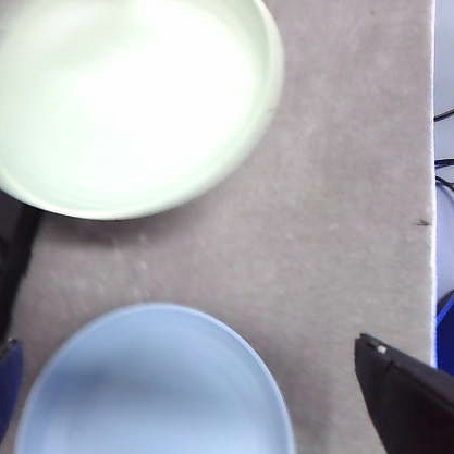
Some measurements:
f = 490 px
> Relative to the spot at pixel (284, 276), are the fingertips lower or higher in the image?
lower
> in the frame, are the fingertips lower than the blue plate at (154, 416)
no
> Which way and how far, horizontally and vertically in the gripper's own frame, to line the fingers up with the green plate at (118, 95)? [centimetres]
left by 5.5 centimetres, up by 5.3 centimetres
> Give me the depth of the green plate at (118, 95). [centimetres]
approximately 37.6 centimetres
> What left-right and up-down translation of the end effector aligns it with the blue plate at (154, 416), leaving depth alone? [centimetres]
left by 2.6 centimetres, down by 16.7 centimetres
